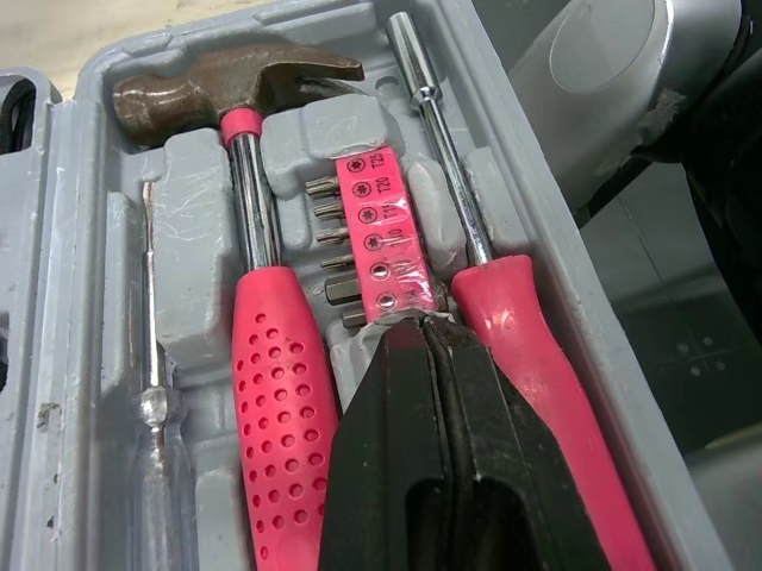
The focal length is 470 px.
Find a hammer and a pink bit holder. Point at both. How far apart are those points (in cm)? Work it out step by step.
Hammer: pixel (256, 238), depth: about 12.2 cm
Pink bit holder: pixel (379, 233), depth: about 11.1 cm
Offset across the image: about 3.2 cm
Depth offset = 12.2 - 11.1 = 1.1 cm
Distance = sqrt(offset across the image^2 + depth offset^2) = sqrt(3.2^2 + 1.1^2) = 3.4 cm
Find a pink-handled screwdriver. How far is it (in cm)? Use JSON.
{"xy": [523, 322], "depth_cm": 9.9}
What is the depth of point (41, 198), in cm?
13.2
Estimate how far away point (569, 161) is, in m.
0.267
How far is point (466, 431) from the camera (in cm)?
6.1
